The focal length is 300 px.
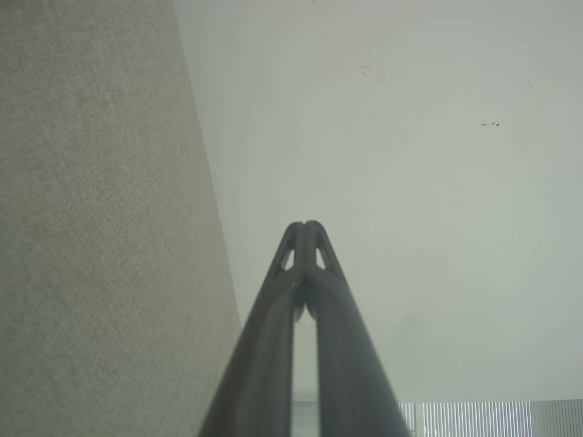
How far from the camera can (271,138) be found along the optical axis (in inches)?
23.14

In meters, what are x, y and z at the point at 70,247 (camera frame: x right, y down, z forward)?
(-0.128, 0.017, 0.179)

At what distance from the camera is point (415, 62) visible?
19.22 inches

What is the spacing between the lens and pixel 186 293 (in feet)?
1.080

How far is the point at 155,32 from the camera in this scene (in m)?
0.267

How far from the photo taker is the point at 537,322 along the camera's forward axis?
84.8 centimetres

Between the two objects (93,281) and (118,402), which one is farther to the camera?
(118,402)

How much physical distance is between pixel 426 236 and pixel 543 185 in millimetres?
272

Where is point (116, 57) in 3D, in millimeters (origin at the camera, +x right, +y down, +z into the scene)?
(-125, -115, 214)

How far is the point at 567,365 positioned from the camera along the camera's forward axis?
2.775 ft

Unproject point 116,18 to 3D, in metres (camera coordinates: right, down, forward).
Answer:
(-0.126, -0.144, 0.213)

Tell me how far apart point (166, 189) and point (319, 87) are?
0.359 meters

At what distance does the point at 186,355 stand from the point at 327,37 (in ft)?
1.651

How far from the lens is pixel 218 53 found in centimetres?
50.7

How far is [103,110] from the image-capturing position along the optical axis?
0.203m

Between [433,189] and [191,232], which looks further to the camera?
[433,189]

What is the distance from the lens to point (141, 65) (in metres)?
0.244

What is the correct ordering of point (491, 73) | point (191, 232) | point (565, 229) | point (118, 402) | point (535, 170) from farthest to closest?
point (565, 229), point (535, 170), point (491, 73), point (191, 232), point (118, 402)

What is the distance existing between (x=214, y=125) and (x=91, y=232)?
16.97 inches

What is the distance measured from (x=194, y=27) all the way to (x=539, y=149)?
0.690 meters

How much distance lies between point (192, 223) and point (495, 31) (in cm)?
55.8

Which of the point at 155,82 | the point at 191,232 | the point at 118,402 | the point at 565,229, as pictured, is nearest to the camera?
the point at 118,402

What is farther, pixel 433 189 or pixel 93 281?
pixel 433 189
